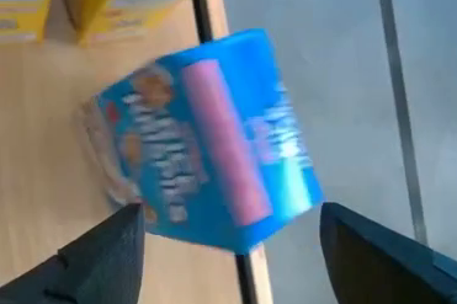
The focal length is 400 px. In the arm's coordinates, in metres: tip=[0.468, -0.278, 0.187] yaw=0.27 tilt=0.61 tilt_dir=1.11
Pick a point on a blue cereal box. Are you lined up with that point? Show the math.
Blue cereal box: at (223, 165)
Going straight down, the gripper lands at: (205, 213)
Error right in the picture ≈ 0.003 m
Error up in the picture ≈ 0.015 m
Picture right, in the arm's axes = (cos(yaw), sin(yaw)) = (cos(0.27), sin(0.27)) = (0.964, 0.267)
Picture up, in the arm's axes = (-sin(yaw), cos(yaw)) = (-0.267, 0.964)
Move = error right × picture right + error up × picture up = 0.003 × (0.964, 0.267) + 0.015 × (-0.267, 0.964) = (-0.001, 0.015) m
Goal = tip + move = (0.468, -0.278) + (-0.001, 0.015) = (0.467, -0.263) m
Length of the move = √((-0.001)² + 0.015²) = 0.015 m
Lined up (within 0.02 m)? 0.015 < 0.02, so yes
